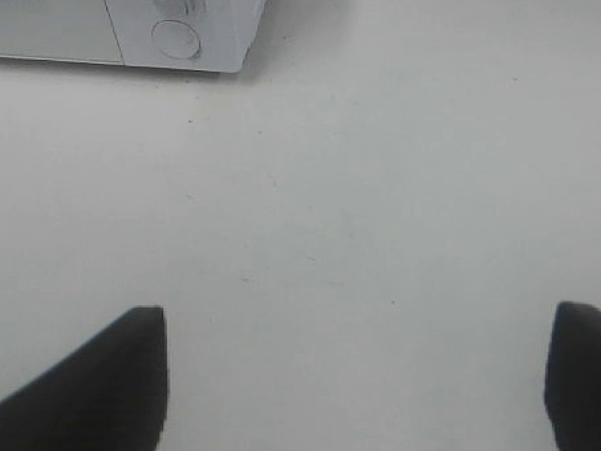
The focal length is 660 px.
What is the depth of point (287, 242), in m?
0.44
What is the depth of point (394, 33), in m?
0.59
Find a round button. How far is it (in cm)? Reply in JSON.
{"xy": [174, 36], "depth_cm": 50.4}
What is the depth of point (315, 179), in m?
0.47
